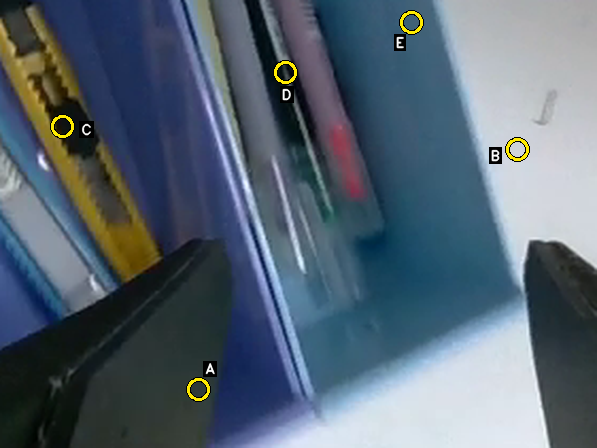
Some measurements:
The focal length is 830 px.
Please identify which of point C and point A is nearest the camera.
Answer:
Point A
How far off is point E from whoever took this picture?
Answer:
24.0 centimeters
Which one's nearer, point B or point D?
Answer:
Point D
